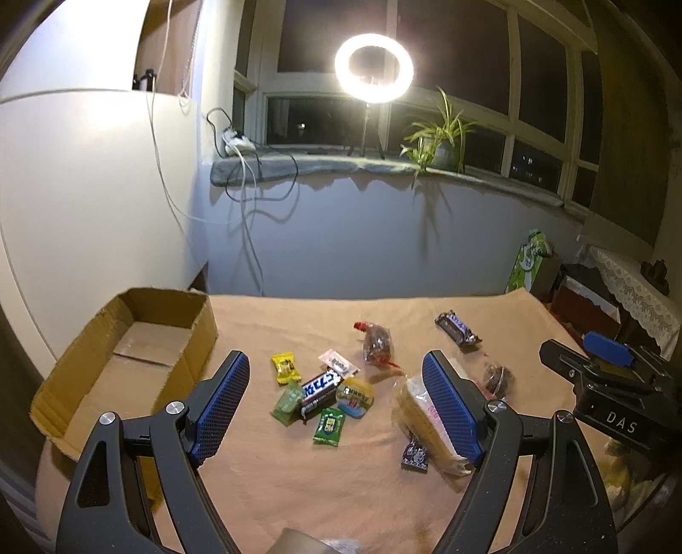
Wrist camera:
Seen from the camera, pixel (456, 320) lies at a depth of 35.8 cm.
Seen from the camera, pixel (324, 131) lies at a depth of 127.0 cm.
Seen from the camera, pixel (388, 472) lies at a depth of 19.0 cm.
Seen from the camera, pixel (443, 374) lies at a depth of 9.2 cm.
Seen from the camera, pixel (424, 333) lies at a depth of 36.2 cm.
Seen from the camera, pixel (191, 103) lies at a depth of 49.7 cm.
